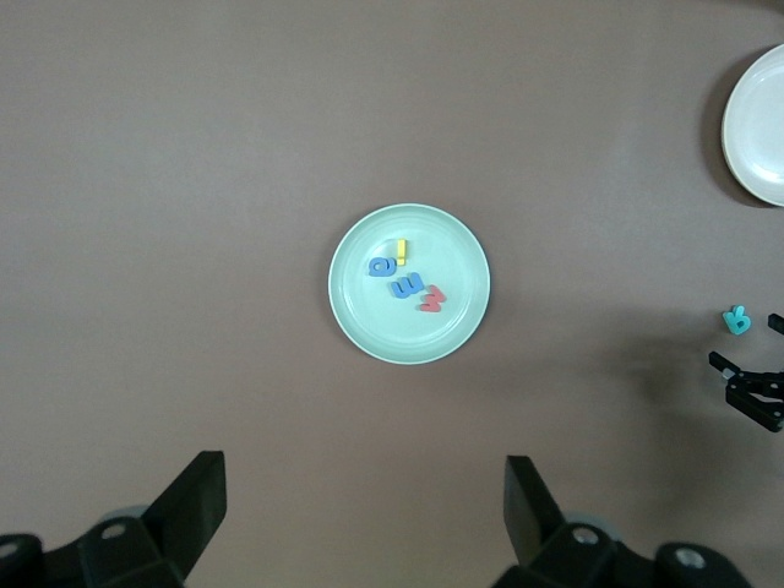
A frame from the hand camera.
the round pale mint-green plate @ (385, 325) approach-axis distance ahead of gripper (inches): 18
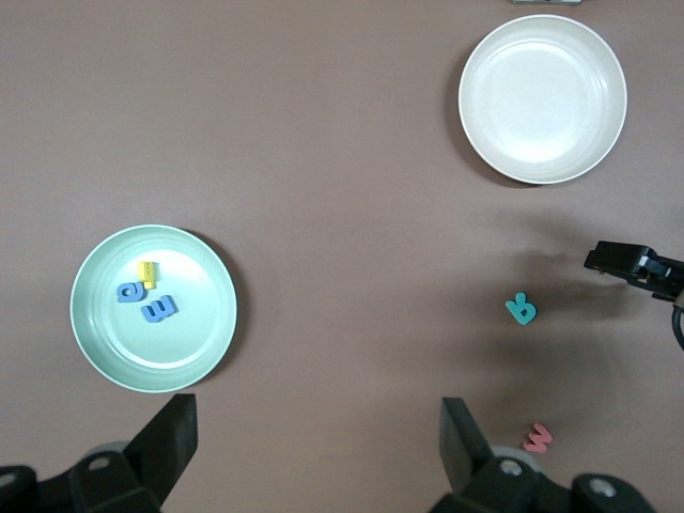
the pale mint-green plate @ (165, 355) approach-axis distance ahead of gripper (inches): 13
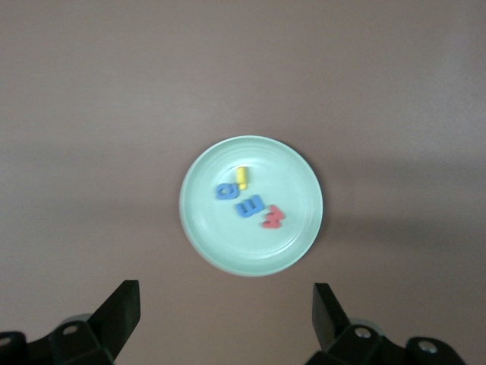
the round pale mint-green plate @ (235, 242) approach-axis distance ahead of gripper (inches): 11
